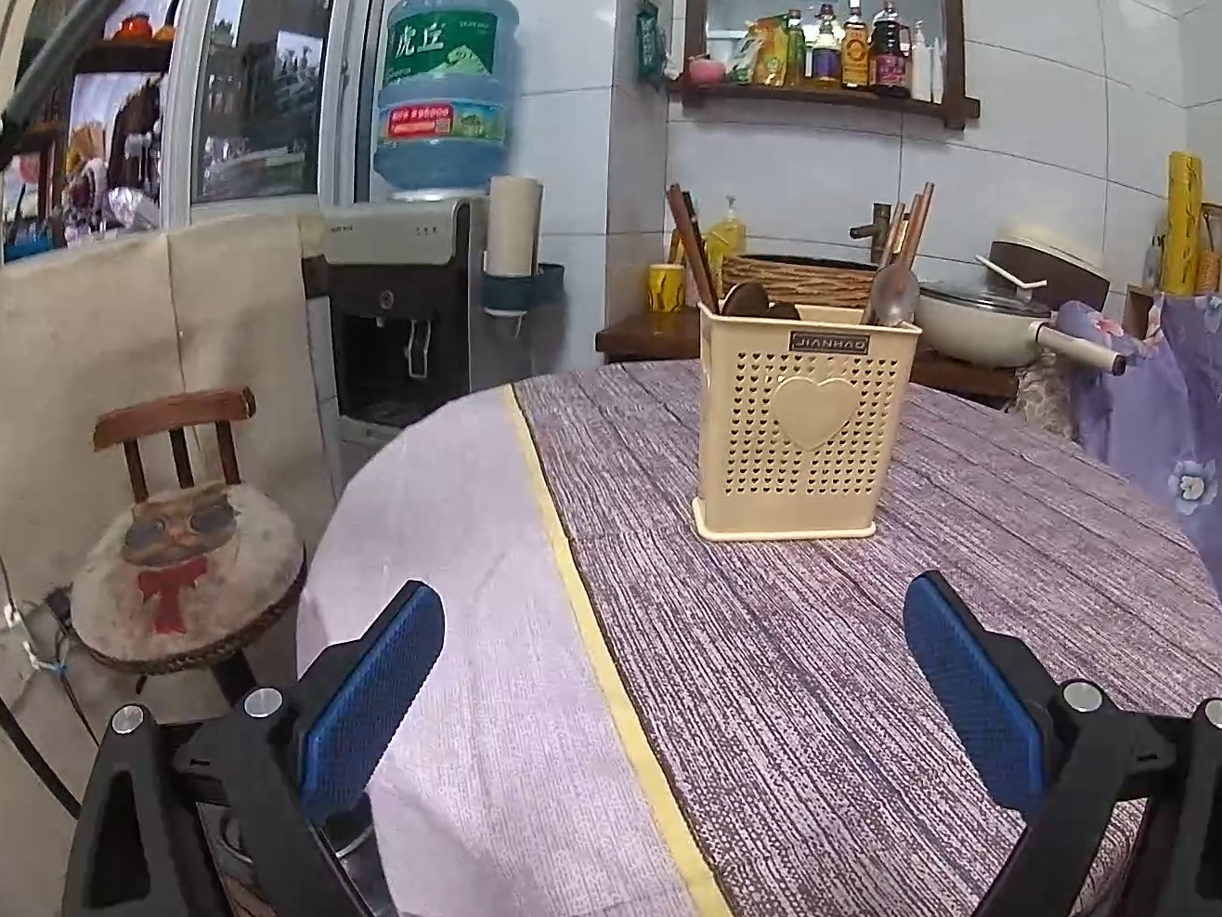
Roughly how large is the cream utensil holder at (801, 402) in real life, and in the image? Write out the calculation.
Physical size: about 16.7 cm
Opposite edges: (803, 538), (811, 305)
Apparent size = sqrt((811 - 803)^2 + (538 - 305)^2) = 233 px
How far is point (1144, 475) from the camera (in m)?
0.766
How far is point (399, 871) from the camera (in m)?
0.145
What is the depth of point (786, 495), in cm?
37.8
